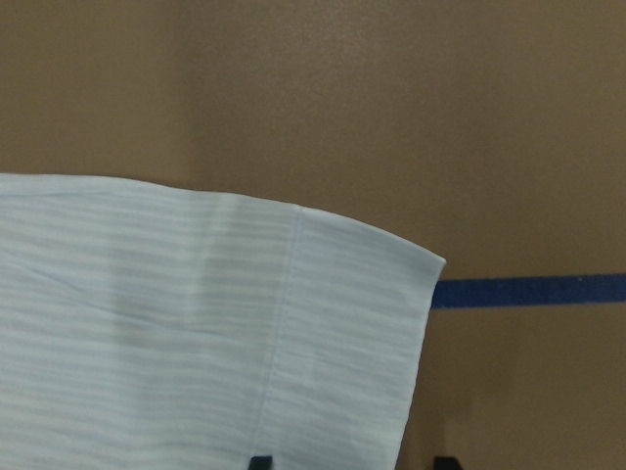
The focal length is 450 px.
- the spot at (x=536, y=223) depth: 0.155 m
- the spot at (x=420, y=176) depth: 0.156 m
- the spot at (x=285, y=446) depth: 0.153 m
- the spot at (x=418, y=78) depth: 0.156 m
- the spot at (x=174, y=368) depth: 0.154 m
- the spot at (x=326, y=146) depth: 0.156 m
